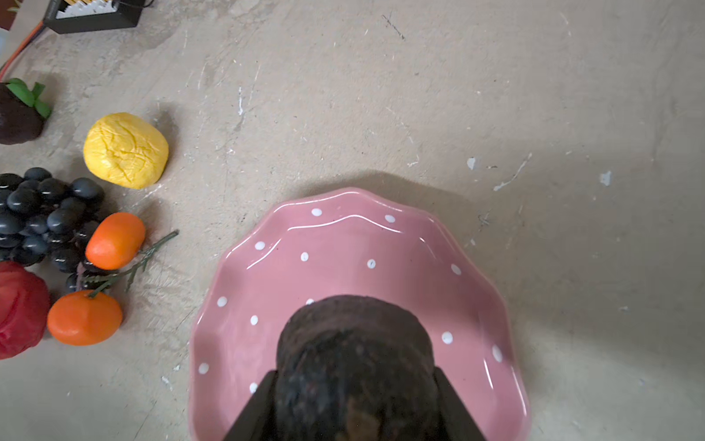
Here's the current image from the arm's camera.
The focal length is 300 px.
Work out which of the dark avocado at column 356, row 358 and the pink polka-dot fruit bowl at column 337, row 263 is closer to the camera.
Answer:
the dark avocado
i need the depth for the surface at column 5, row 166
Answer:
34.0 cm
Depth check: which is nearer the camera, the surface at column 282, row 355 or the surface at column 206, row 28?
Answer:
the surface at column 282, row 355
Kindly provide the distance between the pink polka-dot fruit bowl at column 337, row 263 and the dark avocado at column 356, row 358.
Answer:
12.8 cm
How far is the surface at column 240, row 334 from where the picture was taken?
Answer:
20.3 cm
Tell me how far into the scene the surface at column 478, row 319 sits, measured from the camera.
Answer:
16.1 cm
